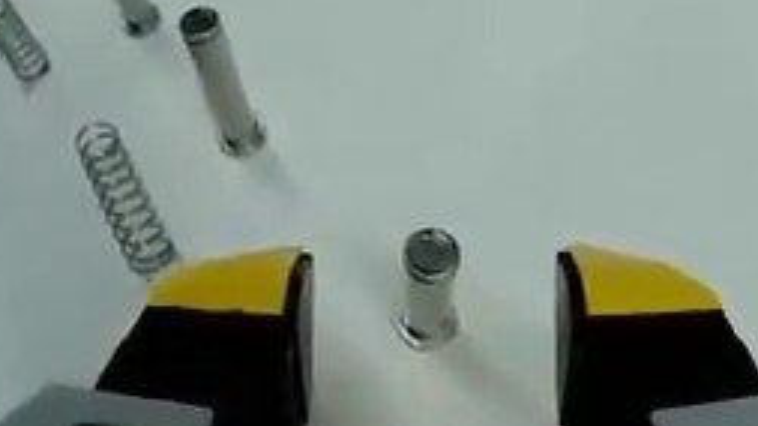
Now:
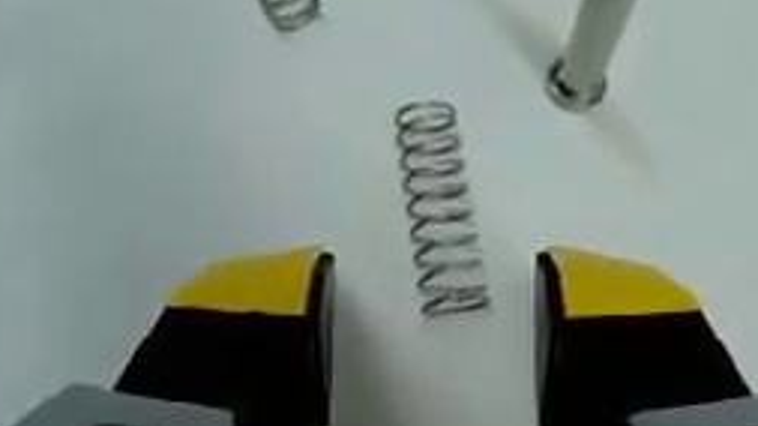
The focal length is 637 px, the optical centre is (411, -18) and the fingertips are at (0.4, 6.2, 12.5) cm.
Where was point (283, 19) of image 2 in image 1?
[141, 261]
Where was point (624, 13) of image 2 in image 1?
[447, 290]
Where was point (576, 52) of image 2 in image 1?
[415, 310]
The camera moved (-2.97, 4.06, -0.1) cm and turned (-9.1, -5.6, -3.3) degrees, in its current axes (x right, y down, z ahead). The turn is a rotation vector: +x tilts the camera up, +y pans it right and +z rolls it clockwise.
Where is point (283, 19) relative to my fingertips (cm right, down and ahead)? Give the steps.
Same point in image 1: (141, 261)
Lens distortion: too large to triangulate
Estimated depth ≈ 18.2 cm
Right of the camera = (x - centre x) · depth / focal length = (283 - 411) · 18.2 / 637 = -3.7 cm
Down from the camera = (y - centre y) · depth / focal length = (19 - (-18)) · 18.2 / 637 = 1.1 cm
From the fingertips = (right, down, depth) - fingertips = (-3.7, 1.1, 18.2) - (0.4, 6.2, 12.5) = (-4.1, -5.1, 5.7) cm
Between the fingers? no
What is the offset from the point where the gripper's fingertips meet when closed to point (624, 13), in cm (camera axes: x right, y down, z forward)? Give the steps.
Same point in image 1: (447, 290)
Lens distortion: too large to triangulate
Estimated depth ≈ 13.5 cm
Right of the camera ≈ 4.7 cm
Down from the camera ≈ 0.7 cm
From the fingertips = (right, down, depth) - fingertips = (4.7, 0.7, 13.5) - (0.4, 6.2, 12.5) = (4.3, -5.5, 1.0) cm
Between the fingers? no
